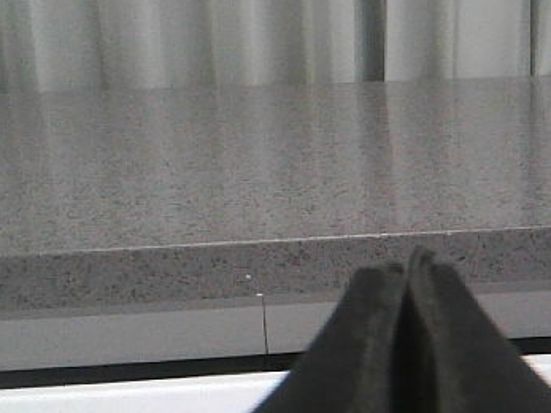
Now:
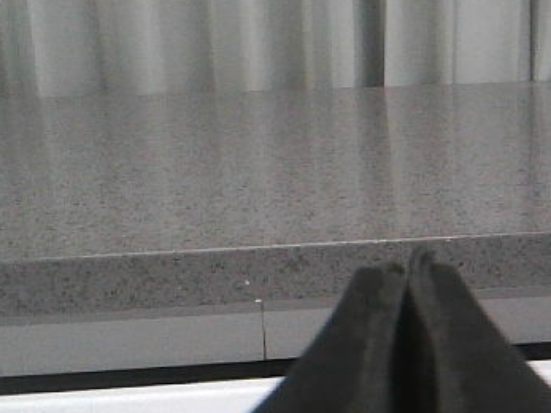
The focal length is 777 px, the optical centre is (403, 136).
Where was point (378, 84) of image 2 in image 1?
[379, 79]
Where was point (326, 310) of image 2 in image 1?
[327, 305]
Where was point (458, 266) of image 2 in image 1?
[459, 260]
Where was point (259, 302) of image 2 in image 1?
[260, 296]
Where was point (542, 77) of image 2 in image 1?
[543, 71]
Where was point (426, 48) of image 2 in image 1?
[427, 44]
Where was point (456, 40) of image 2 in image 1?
[457, 36]
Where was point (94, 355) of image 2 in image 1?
[95, 348]
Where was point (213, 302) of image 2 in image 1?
[214, 296]
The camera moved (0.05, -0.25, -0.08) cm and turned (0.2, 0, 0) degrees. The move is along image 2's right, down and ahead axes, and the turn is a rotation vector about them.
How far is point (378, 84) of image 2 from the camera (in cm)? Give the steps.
Match in image 1: (379, 79)
Lens distortion: small
Corrected for the turn = (379, 79) rotated by (-0.2, 0, 0) degrees = (379, 82)
Shift in y = 82 - 84 = -2 px, too small to triangulate
Depth ≈ 117.3 cm
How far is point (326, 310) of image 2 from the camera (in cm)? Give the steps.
Match in image 1: (327, 305)
Lens distortion: small
Corrected for the turn = (327, 305) rotated by (-0.2, 0, 0) degrees = (327, 308)
Shift in y = 308 - 310 = -2 px, too small to triangulate
Depth ≈ 53.5 cm
